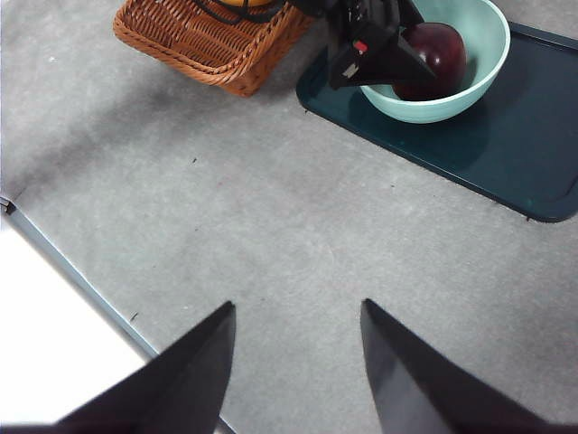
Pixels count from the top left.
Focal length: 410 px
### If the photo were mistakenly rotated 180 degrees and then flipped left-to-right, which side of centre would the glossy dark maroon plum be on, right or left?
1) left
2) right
2) right

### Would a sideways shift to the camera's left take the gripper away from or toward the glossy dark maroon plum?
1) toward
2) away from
2) away from

